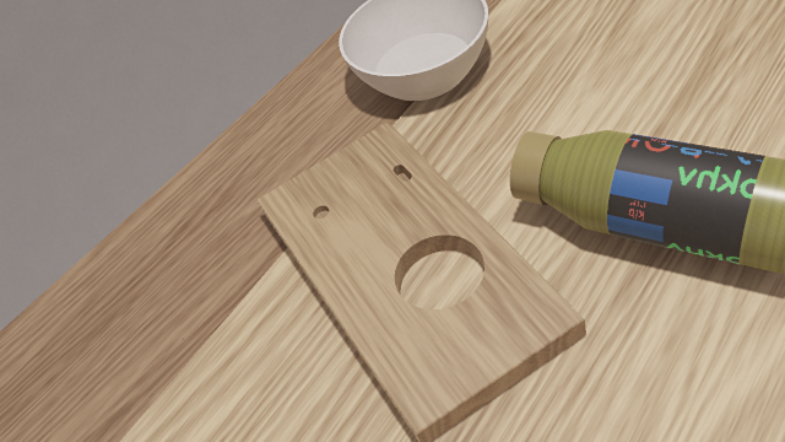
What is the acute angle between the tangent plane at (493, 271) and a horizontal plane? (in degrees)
0
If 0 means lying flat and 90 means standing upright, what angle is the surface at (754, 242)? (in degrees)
72
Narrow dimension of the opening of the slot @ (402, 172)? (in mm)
6
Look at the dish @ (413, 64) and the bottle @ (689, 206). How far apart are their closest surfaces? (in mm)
66
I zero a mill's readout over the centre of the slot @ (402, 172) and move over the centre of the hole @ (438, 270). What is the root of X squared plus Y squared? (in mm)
63
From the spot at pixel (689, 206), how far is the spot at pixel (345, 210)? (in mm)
152
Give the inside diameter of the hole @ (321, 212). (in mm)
8
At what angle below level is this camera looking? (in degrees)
47
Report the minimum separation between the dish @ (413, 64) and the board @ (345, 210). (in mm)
17
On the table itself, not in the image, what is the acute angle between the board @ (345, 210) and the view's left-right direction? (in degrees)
59
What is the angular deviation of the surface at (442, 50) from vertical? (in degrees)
90
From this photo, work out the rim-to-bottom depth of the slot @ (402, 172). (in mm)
6
